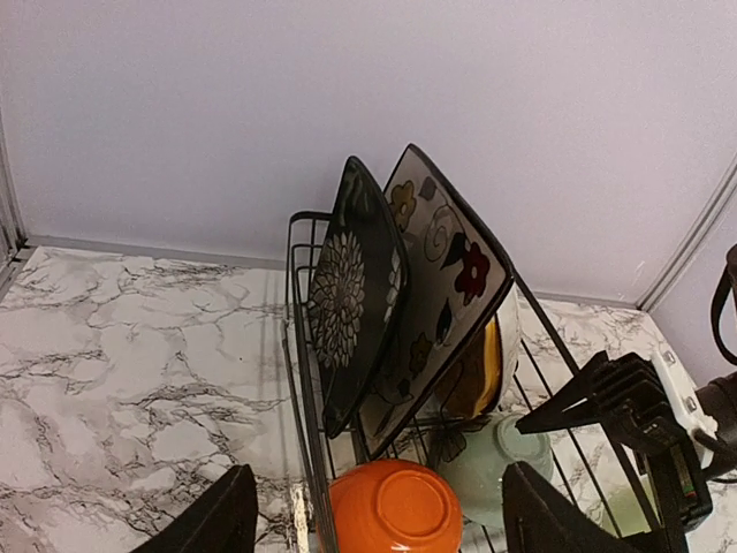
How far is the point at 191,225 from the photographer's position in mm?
469

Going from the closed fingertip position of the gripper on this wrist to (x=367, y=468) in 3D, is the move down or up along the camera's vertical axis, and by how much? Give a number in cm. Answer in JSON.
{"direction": "down", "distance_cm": 8.2}

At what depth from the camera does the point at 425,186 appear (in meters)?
0.308

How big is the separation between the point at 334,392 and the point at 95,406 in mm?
228

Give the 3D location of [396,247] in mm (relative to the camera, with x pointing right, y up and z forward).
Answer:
(14, 24, 251)

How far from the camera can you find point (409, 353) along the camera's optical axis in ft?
0.961

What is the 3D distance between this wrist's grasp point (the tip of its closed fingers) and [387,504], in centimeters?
17.1

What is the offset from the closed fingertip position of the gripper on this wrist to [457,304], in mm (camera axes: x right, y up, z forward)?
(52, 40, 154)

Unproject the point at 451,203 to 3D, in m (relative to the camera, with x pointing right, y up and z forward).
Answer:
(0.054, 0.057, 0.267)

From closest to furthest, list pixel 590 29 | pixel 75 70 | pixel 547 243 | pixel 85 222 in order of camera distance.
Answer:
pixel 75 70 < pixel 590 29 < pixel 85 222 < pixel 547 243

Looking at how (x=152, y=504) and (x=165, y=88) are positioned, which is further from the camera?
(x=165, y=88)

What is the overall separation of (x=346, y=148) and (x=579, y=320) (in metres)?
0.472

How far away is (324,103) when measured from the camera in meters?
0.398

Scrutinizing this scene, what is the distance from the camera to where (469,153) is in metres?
0.466

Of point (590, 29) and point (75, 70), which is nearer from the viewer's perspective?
point (75, 70)

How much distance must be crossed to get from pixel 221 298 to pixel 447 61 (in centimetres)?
37.5

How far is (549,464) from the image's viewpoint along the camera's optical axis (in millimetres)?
291

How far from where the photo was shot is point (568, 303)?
2.071ft

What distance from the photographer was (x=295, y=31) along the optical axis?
339 mm

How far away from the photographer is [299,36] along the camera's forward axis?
34.4cm

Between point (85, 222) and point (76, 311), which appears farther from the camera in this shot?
point (85, 222)

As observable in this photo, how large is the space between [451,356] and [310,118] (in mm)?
311

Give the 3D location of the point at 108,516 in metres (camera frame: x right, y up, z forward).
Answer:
(-0.210, -0.182, 0.219)

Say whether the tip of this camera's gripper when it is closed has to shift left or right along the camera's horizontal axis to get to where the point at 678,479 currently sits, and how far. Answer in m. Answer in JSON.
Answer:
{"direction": "right", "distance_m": 0.151}

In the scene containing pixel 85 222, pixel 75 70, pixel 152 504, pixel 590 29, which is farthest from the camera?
pixel 85 222

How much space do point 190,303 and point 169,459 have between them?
0.613 ft

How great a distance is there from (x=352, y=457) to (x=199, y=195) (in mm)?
353
